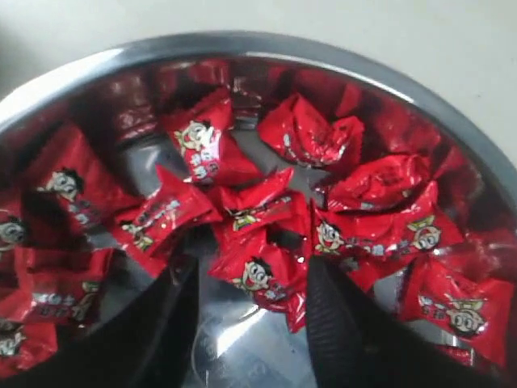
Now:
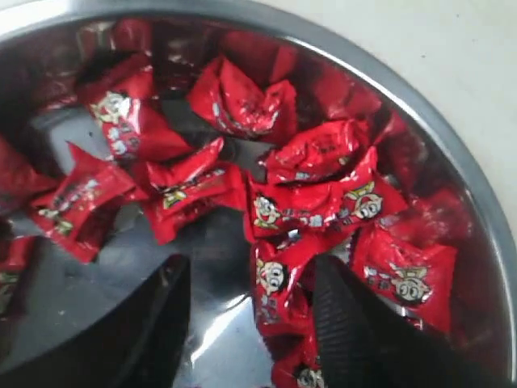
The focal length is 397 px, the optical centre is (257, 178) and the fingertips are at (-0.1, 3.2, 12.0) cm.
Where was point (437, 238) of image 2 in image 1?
[491, 271]
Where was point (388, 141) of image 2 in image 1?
[446, 176]
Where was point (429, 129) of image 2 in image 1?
[489, 166]
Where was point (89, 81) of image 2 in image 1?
[175, 111]
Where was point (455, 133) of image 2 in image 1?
[515, 171]
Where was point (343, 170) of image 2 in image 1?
[404, 203]
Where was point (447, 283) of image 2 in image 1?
[503, 316]
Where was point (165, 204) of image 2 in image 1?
[234, 227]
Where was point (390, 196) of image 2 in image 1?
[448, 229]
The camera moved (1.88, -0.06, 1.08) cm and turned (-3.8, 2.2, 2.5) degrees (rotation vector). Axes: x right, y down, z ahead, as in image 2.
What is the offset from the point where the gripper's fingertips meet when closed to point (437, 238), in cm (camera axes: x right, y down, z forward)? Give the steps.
In image 1: (491, 271)
Lens distortion: small
With the camera's turn undone = (491, 271) rotated by (3.8, -2.2, -2.5) degrees = (471, 232)
Shift in x = 471 - 437 = 34 px
Pixels from centre = 471 - 257 = 214 px
Depth = (focal length × move right - pixels from centre × move ahead) / shift = (397 × 1.88 - 214 × 1.08) / 34 = (746.36 - 231.12) / 34 = 515.24 / 34 = 15.2 cm
Right of the camera = (x - centre x) × depth / focal length = (437 - 257) × 15.2 / 397 = 6.9 cm
Down from the camera = (y - centre y) × depth / focal length = (238 - 178) × 15.2 / 397 = 2.3 cm
Offset = (right, down, depth) - fingertips = (6.9, 2.3, 15.2) - (-0.1, 3.2, 12.0) = (7.0, -0.9, 3.2) cm
Between the fingers? no
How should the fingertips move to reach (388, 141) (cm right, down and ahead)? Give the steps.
In image 1: (446, 176)
Lens distortion: small
With the camera's turn undone = (446, 176) rotated by (3.8, -2.2, -2.5) degrees = (427, 142)
Shift in x = 427 - 388 = 39 px
Pixels from centre = 427 - 257 = 170 px
Depth = (focal length × move right - pixels from centre × move ahead) / shift = (397 × 1.88 - 170 × 1.08) / 39 = (746.36 - 183.6) / 39 = 562.76 / 39 = 14.4 cm
Right of the camera = (x - centre x) × depth / focal length = (388 - 257) × 14.4 / 397 = 4.8 cm
Down from the camera = (y - centre y) × depth / focal length = (141 - 178) × 14.4 / 397 = -1.3 cm
Offset = (right, down, depth) - fingertips = (4.8, -1.3, 14.4) - (-0.1, 3.2, 12.0) = (4.9, -4.5, 2.4) cm
Between the fingers? no
